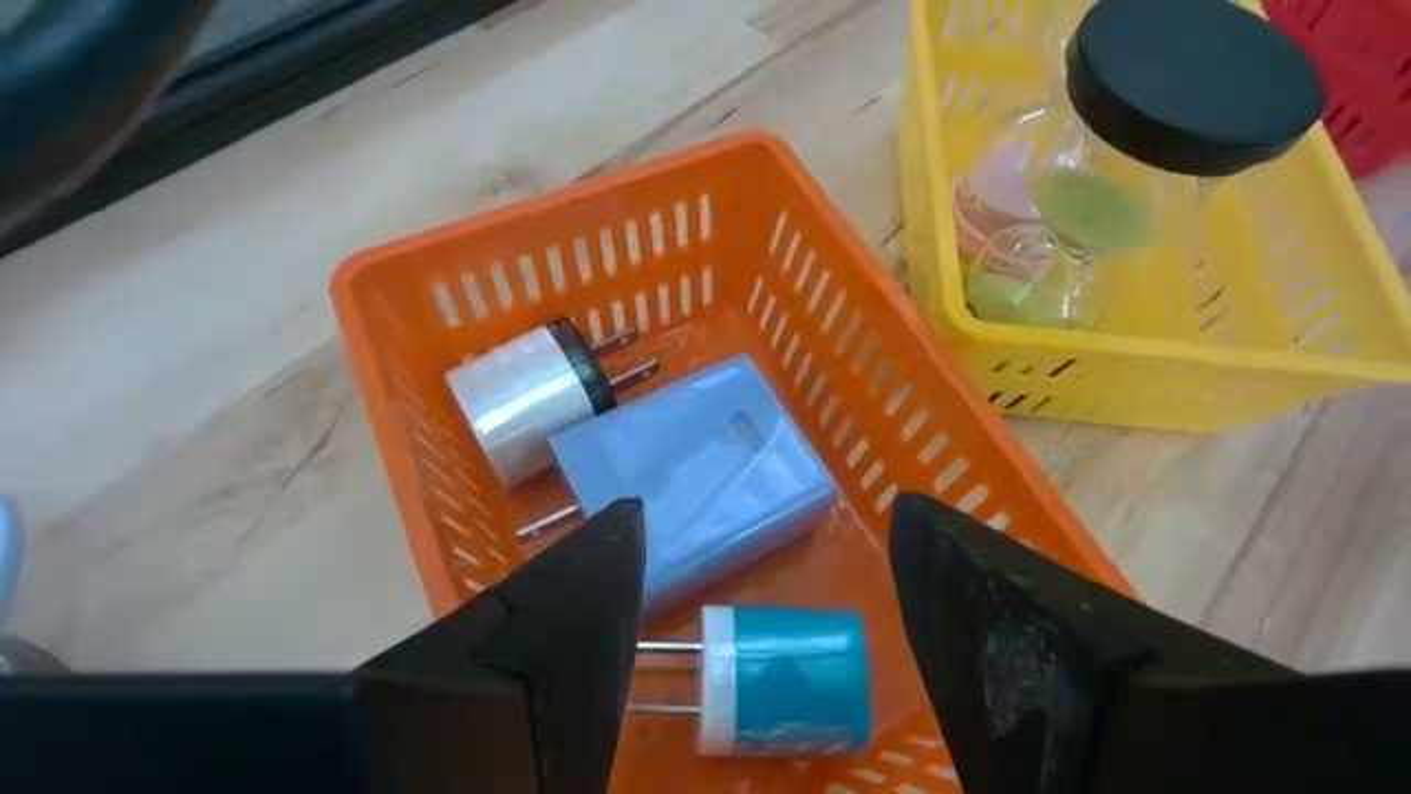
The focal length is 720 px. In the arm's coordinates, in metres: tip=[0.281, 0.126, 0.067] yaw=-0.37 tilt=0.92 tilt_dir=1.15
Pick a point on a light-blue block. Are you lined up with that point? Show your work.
Light-blue block: at (686, 477)
Spot straight below the gripper: (748, 613)
Error right in the picture ≈ -0.014 m
Error up in the picture ≈ 0.032 m
Picture right, in the arm's axes = (cos(yaw), sin(yaw)) = (cos(-0.37), sin(-0.37)) = (0.932, -0.362)
Picture up, in the arm's axes = (-sin(yaw), cos(yaw)) = (0.362, 0.932)
Move = error right × picture right + error up × picture up = -0.014 × (0.932, -0.362) + 0.032 × (0.362, 0.932) = (-0.001, 0.035) m
Target = tip + move = (0.281, 0.126) + (-0.001, 0.035) = (0.280, 0.161) m
Length of the move = √((-0.001)² + 0.035²) = 0.035 m
Lined up (within 0.02 m)? 0.035 ≥ 0.02, so no
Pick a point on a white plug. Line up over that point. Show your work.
White plug: at (519, 398)
Spot straight below the gripper: (748, 613)
Error right in the picture ≈ -0.054 m
Error up in the picture ≈ 0.051 m
Picture right, in the arm's axes = (cos(yaw), sin(yaw)) = (cos(-0.37), sin(-0.37)) = (0.932, -0.362)
Picture up, in the arm's axes = (-sin(yaw), cos(yaw)) = (0.362, 0.932)
Move = error right × picture right + error up × picture up = -0.054 × (0.932, -0.362) + 0.051 × (0.362, 0.932) = (-0.032, 0.067) m
Target = tip + move = (0.281, 0.126) + (-0.032, 0.067) = (0.249, 0.193) m
Length of the move = √((-0.032)² + 0.067²) = 0.074 m
Lined up before moving (within 0.02 m)? 0.074 ≥ 0.02, so no
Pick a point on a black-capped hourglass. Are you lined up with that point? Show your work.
Black-capped hourglass: at (1147, 153)
Spot straight below the gripper: (748, 613)
Error right in the picture ≈ 0.071 m
Error up in the picture ≈ 0.068 m
Picture right, in the arm's axes = (cos(yaw), sin(yaw)) = (cos(-0.37), sin(-0.37)) = (0.932, -0.362)
Picture up, in the arm's axes = (-sin(yaw), cos(yaw)) = (0.362, 0.932)
Move = error right × picture right + error up × picture up = 0.071 × (0.932, -0.362) + 0.068 × (0.362, 0.932) = (0.091, 0.038) m
Target = tip + move = (0.281, 0.126) + (0.091, 0.038) = (0.372, 0.164) m
Length of the move = √(0.091² + 0.038²) = 0.099 m
Lined up (within 0.02 m)? 0.099 ≥ 0.02, so no
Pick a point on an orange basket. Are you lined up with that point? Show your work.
Orange basket: at (442, 263)
Spot straight below the gripper: (748, 613)
Error right in the picture ≈ -0.071 m
Error up in the picture ≈ 0.073 m
Picture right, in the arm's axes = (cos(yaw), sin(yaw)) = (cos(-0.37), sin(-0.37)) = (0.932, -0.362)
Picture up, in the arm's axes = (-sin(yaw), cos(yaw)) = (0.362, 0.932)
Move = error right × picture right + error up × picture up = -0.071 × (0.932, -0.362) + 0.073 × (0.362, 0.932) = (-0.040, 0.094) m
Target = tip + move = (0.281, 0.126) + (-0.040, 0.094) = (0.241, 0.220) m
Length of the move = √((-0.040)² + 0.094²) = 0.102 m
Lined up (within 0.02 m)? 0.102 ≥ 0.02, so no
